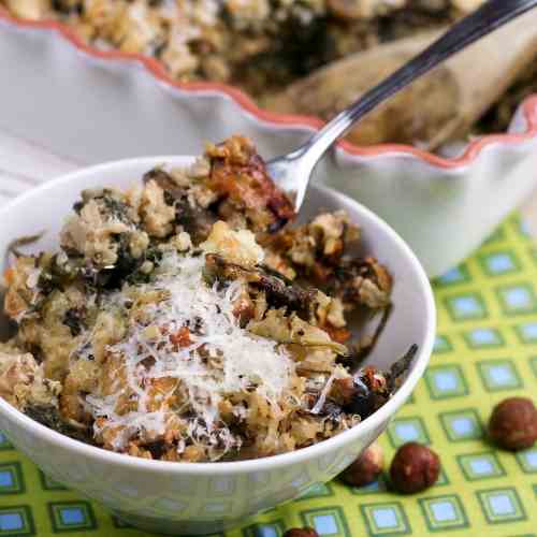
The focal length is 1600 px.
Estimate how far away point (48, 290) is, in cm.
43.0
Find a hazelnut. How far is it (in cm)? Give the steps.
Position in the image: (414, 468)
Opposite edges: (395, 489), (431, 450)
Apparent size = √((431 - 395)² + (489 - 450)²) = 53 px
Actual size ≈ 1.5 cm
Depth = focal length · actual size / apparent size = 1600 · 1.5 / 53 = 45.3 cm
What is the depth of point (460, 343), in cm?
51.6
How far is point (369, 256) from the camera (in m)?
0.462
